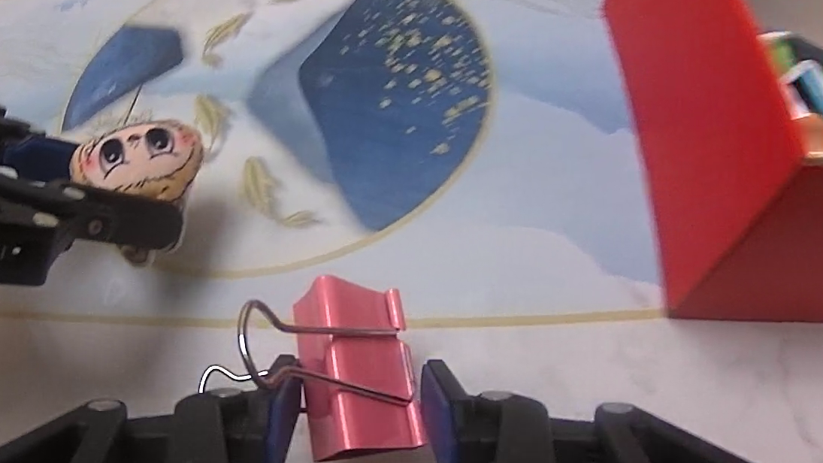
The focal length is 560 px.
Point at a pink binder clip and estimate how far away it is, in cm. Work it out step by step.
Location: (361, 373)
Endpoints: (297, 302), (319, 460)
Apparent size = √((319 − 297)² + (460 − 302)²) = 160 px
Real size ≈ 4.3 cm
Distance from the camera = focal length × real size / apparent size = 560 × 4.3 / 160 = 15.1 cm
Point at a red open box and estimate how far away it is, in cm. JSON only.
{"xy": [700, 132], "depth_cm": 18.8}
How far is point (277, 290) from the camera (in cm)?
23.3
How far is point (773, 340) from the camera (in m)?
0.201
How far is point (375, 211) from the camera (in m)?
0.249
